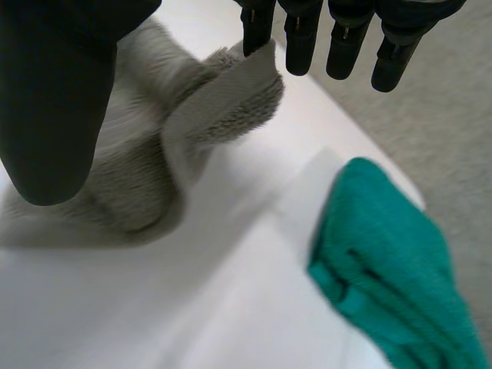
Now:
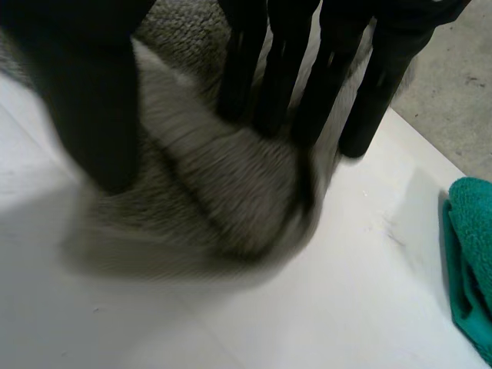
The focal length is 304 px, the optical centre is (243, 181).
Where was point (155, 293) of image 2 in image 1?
[49, 250]
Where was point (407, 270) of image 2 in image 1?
[278, 233]
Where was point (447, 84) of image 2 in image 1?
[367, 70]
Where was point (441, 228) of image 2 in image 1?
[327, 199]
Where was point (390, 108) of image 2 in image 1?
[321, 89]
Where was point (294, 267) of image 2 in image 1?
[171, 232]
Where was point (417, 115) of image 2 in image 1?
[343, 97]
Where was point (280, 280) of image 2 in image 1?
[156, 241]
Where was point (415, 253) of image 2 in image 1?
[291, 220]
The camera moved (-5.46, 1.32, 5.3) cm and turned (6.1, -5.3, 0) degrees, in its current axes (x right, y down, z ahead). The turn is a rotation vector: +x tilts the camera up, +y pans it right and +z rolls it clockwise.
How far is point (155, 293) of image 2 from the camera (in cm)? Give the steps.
Same point in image 1: (49, 250)
Lens distortion: small
Without the rotation = (49, 250) rotated by (-6.1, 5.3, 0) degrees = (82, 280)
Shift in x = 82 - 155 = -73 px
Pixels from centre = 82 - 243 = -161 px
Depth = (focal length * move right - pixels from centre * move ahead) / shift = (304 * (-5.46) - (-161) * 5.3) / (-73) = (-1659.84 - (-853.3)) / (-73) = -806.54 / (-73) = 11.0 cm
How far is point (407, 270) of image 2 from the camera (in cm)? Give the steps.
Same point in image 1: (278, 233)
Lens distortion: small
Without the rotation = (278, 233) rotated by (-6.1, 5.3, 0) degrees = (308, 268)
Shift in x = 308 - 407 = -99 px
Pixels from centre = 308 - 243 = 65 px
Depth = (focal length * move right - pixels from centre * move ahead) / shift = (304 * (-5.46) - 65 * 5.3) / (-99) = (-1659.84 - 344.5) / (-99) = -2004.34 / (-99) = 20.2 cm
